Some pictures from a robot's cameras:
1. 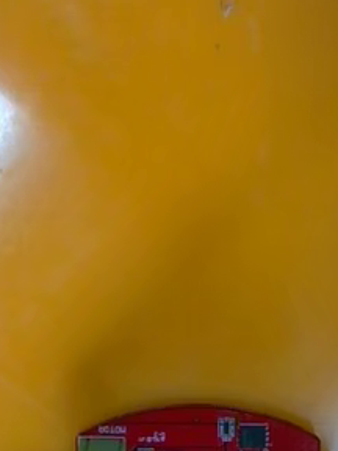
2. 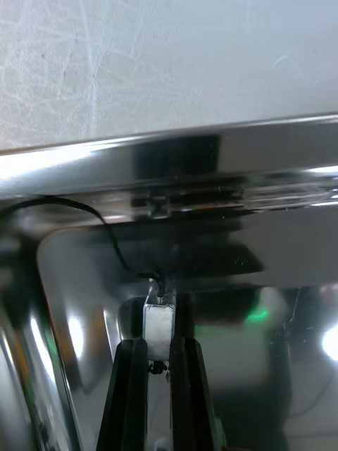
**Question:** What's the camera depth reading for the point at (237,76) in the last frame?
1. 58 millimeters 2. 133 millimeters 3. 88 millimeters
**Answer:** 3

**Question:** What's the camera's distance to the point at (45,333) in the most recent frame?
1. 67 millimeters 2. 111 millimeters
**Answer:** 2

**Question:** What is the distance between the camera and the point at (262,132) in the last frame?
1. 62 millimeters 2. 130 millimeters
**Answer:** 1

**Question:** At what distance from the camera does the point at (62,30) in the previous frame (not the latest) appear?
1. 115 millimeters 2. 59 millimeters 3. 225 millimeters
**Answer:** 1

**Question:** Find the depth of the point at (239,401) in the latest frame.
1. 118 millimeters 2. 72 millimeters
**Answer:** 1

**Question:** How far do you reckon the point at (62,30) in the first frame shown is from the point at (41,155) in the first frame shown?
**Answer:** 24 millimeters

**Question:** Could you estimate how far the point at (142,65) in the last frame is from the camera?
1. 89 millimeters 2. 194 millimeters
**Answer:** 1

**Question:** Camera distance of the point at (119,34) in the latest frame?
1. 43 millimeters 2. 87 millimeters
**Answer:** 2

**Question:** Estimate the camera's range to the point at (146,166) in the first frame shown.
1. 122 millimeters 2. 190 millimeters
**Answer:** 1

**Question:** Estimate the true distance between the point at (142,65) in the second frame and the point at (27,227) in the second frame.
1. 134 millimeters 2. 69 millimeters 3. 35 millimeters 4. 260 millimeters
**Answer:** 2

